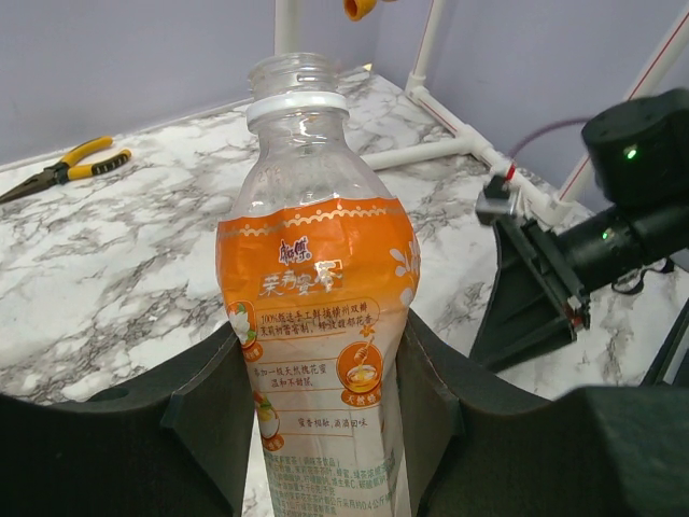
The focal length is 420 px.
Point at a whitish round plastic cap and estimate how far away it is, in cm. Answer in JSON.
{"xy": [295, 101], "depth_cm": 11.6}
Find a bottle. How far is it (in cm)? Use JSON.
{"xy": [317, 259], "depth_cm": 10.4}
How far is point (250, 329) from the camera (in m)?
0.109
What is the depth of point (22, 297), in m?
0.423
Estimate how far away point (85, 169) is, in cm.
54.2
